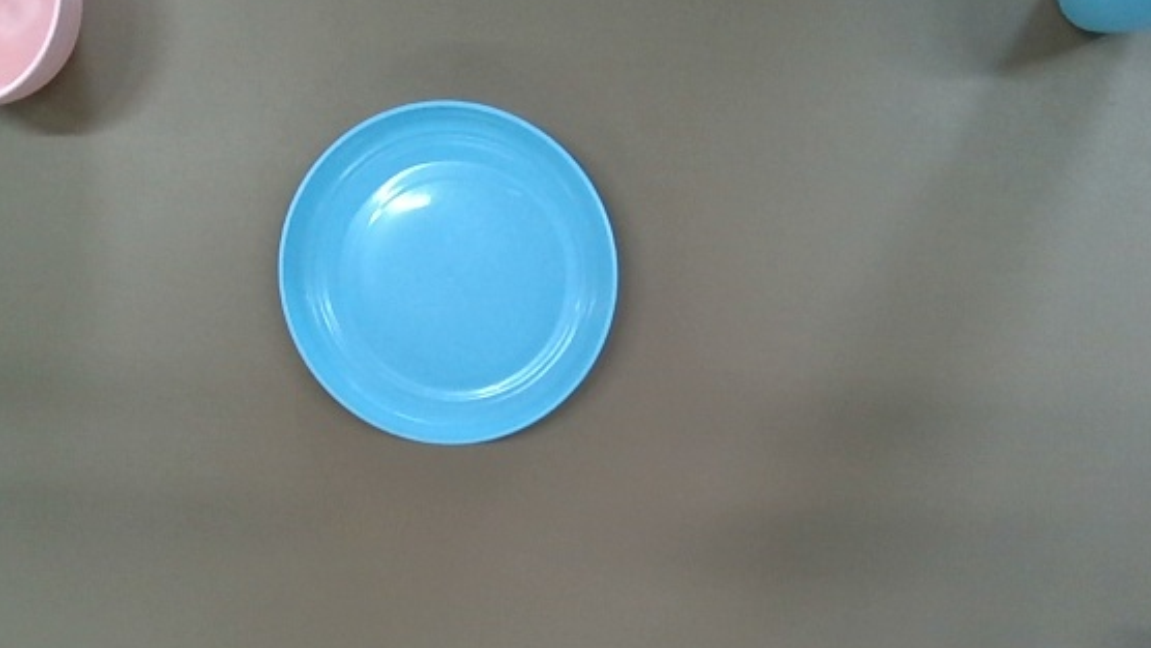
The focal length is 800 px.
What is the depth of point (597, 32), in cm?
45.9
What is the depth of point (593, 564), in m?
0.52
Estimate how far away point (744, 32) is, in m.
0.45
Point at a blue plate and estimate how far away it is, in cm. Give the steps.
Position in the image: (448, 272)
Edge pixels: (448, 102), (448, 444)
Size in the image = 444 - 102 = 342 px
Real size ≈ 20.0 cm
Distance = focal length × real size / size in the image = 800 × 20.0 / 342 = 46.8 cm
